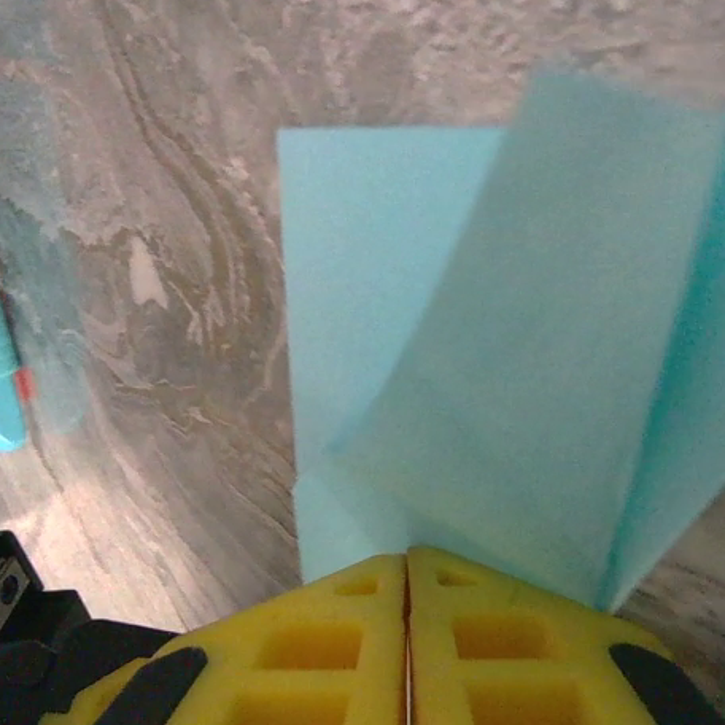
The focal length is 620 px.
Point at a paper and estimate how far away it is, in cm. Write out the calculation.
Pixel: (557, 317)
Endpoints: (594, 80), (617, 603)
Size in pixels = √((617 - 594)² + (603 - 80)²) = 524 px
Actual size ≈ 5.6 cm
Distance = focal length · actual size / size in pixels = 620 · 5.6 / 524 = 6.6 cm
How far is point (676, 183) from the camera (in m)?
0.056
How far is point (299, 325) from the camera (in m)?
0.106
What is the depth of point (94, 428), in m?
0.222
